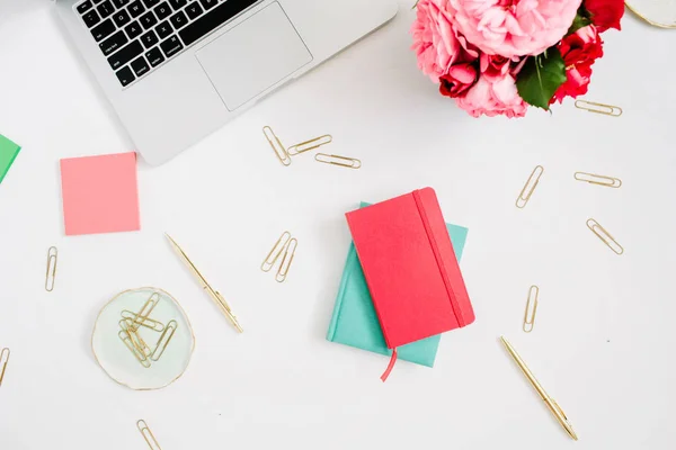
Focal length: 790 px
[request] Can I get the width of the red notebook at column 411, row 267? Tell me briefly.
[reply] roughly 3.5 in
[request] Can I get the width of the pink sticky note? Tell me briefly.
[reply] roughly 3.1 in
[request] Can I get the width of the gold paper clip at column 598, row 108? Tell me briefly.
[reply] roughly 0.4 in
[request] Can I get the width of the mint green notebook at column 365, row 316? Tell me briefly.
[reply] roughly 5.0 in
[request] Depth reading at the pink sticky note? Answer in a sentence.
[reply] The depth is 31.1 in.
